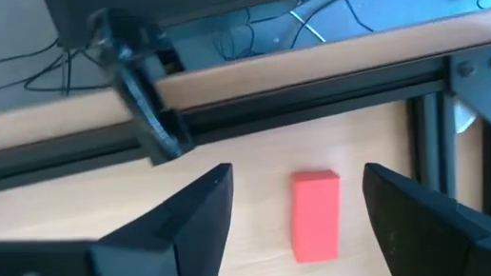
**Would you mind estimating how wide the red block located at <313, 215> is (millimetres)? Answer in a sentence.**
The red block located at <313, 215> has a width of 31 millimetres.

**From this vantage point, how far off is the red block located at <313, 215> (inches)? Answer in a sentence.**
Measured from the camera, the red block located at <313, 215> is 7.6 inches away.

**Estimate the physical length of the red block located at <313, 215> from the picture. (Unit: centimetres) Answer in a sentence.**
The span of the red block located at <313, 215> along its longest direction is 6.1 centimetres.

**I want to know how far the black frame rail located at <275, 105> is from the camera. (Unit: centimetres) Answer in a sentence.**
The black frame rail located at <275, 105> has a depth from the camera of 16.9 centimetres.

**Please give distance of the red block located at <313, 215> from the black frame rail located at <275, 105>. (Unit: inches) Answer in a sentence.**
A straight line from the red block located at <313, 215> to the black frame rail located at <275, 105> would be 3.0 inches long.

